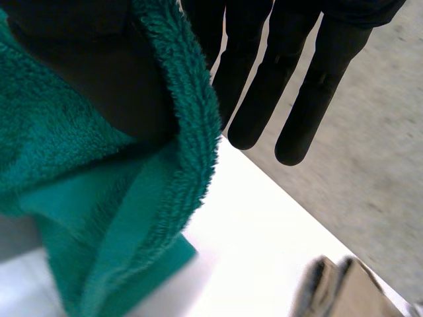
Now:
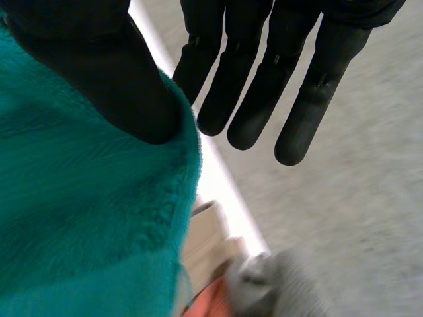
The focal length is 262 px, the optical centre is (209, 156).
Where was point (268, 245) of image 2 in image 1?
[399, 290]
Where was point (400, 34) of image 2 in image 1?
out of view
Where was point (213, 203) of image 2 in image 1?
[352, 259]
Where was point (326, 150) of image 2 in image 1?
[418, 167]
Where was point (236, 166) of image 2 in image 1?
[326, 213]
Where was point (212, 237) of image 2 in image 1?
[373, 296]
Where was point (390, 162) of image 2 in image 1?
out of view
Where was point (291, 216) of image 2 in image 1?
[411, 248]
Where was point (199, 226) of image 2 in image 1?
[357, 288]
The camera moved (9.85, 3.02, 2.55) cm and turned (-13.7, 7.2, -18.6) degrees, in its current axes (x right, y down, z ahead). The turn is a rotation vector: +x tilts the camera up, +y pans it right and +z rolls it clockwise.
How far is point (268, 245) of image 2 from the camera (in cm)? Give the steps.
Match in image 1: (399, 290)
Lens distortion: small
Without the rotation = (399, 290) rotated by (13.7, -7.2, 18.6) degrees = (304, 252)
Disparity in x = 304 - 268 = 36 px
Pixels from centre = 304 - 209 = 95 px
Depth = (focal length * move right - pixels from centre * move ahead) / disparity = (262 * 9.85 - 95 * 2.55) / 36 = (2580.7 - 242.25) / 36 = 2338.45 / 36 = 65.0 cm
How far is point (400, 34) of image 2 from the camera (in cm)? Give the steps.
Match in image 1: out of view, so can't triangulate
Depth by eye ≈ 45.2 cm
